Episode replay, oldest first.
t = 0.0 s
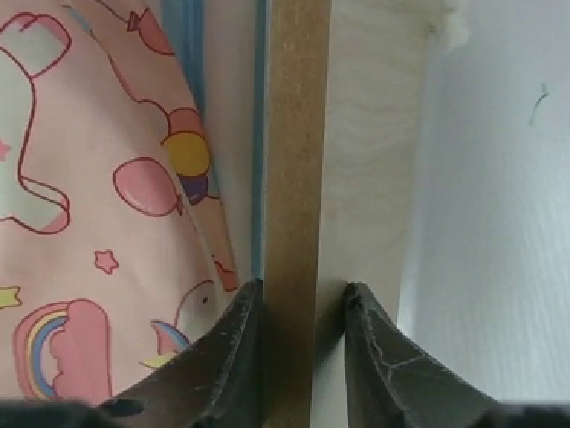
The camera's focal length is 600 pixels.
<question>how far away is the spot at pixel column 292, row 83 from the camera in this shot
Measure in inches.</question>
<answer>about 4.9 inches</answer>
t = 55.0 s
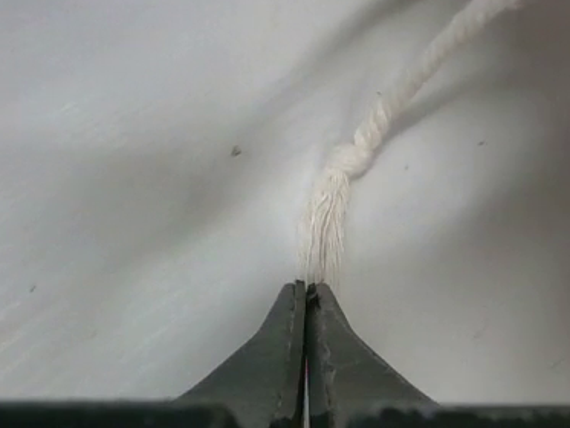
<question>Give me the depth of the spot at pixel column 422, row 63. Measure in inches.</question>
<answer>about 6.4 inches</answer>
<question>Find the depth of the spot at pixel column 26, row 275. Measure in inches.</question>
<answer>about 5.5 inches</answer>
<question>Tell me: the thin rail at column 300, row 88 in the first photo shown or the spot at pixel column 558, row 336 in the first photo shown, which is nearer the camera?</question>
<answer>the thin rail at column 300, row 88 in the first photo shown</answer>
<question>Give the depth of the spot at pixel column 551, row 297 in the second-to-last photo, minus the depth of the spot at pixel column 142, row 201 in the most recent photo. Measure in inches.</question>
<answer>3.9 inches</answer>
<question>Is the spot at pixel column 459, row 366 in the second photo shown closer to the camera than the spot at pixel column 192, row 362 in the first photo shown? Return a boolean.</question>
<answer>false</answer>
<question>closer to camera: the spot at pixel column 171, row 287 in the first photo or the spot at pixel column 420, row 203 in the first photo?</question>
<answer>the spot at pixel column 171, row 287 in the first photo</answer>
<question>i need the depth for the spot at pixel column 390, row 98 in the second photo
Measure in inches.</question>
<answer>about 6.4 inches</answer>
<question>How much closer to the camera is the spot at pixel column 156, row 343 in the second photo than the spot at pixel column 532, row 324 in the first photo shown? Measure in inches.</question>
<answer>4.3 inches</answer>
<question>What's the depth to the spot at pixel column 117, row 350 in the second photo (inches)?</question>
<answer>about 5.5 inches</answer>
